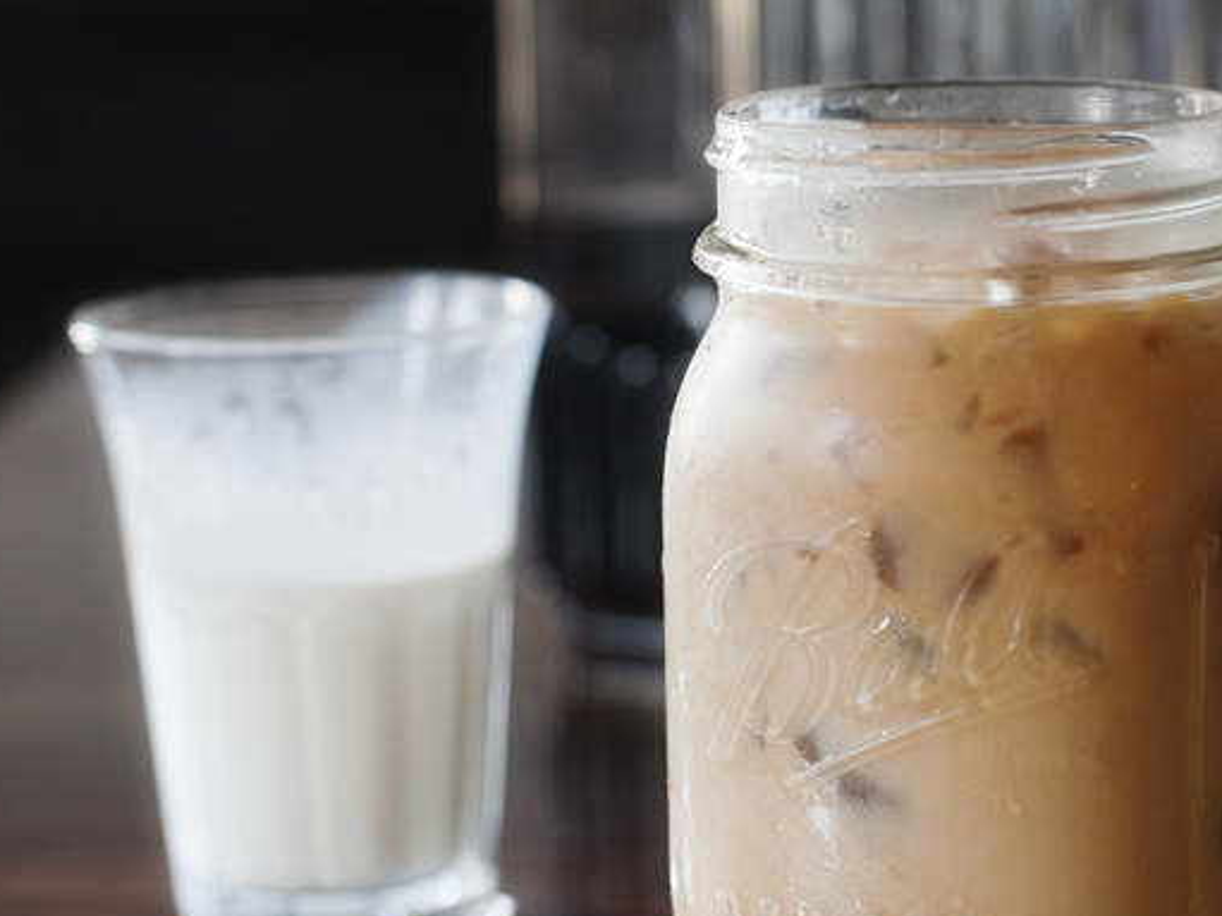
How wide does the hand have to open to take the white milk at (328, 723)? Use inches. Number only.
2.0
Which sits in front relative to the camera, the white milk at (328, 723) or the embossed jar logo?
embossed jar logo
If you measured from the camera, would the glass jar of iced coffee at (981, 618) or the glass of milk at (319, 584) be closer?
glass jar of iced coffee
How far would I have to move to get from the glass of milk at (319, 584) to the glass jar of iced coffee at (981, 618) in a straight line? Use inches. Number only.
5.1
